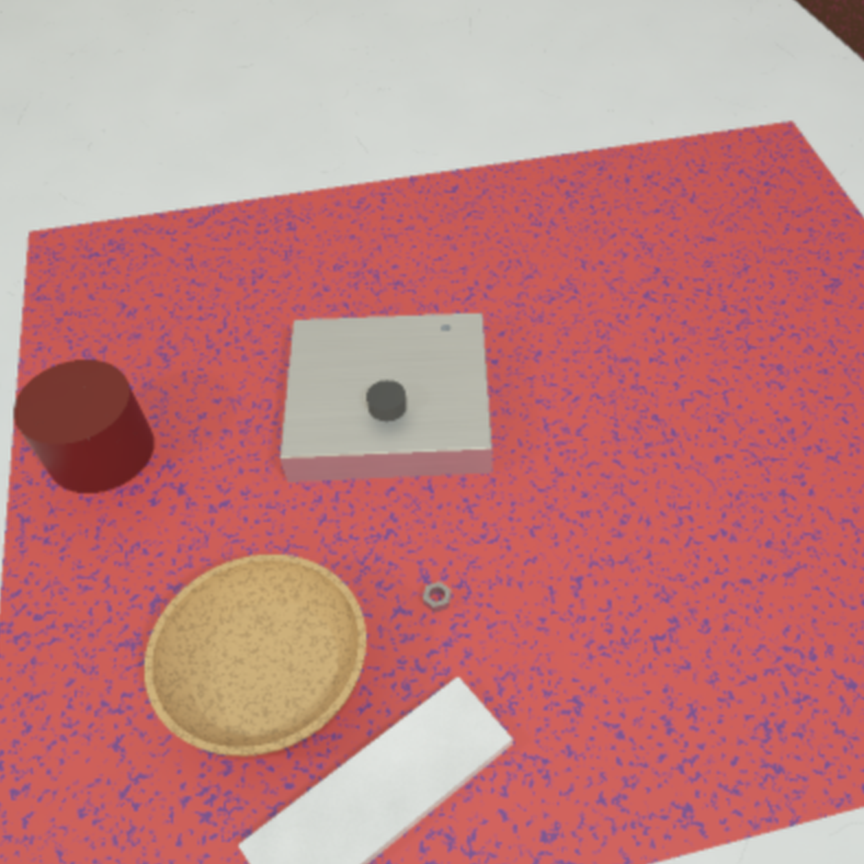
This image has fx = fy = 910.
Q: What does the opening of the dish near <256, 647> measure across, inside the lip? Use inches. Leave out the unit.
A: 2.8
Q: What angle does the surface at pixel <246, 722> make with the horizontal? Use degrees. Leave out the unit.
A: 1
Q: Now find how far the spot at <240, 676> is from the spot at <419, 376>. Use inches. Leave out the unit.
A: 5.8
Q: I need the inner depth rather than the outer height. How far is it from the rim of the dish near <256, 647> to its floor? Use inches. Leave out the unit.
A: 0.6
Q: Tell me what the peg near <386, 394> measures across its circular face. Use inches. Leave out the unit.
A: 0.6
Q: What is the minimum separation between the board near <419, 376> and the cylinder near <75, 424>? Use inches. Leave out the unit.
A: 2.3
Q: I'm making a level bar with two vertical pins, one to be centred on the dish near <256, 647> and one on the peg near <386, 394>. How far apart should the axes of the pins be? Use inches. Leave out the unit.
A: 4.6
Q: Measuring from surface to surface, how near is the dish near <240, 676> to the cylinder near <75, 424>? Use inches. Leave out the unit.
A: 2.9
